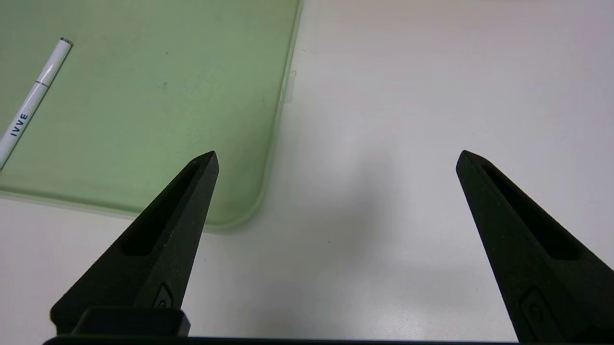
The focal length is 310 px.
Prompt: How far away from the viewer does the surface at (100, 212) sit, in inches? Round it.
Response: 10 in

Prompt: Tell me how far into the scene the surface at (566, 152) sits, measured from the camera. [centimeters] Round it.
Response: 24 cm

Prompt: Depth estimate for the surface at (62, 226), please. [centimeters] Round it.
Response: 24 cm

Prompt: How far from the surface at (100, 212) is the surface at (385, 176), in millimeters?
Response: 225 mm

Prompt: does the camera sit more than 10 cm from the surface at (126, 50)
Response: Yes

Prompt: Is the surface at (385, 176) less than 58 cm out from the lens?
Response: Yes

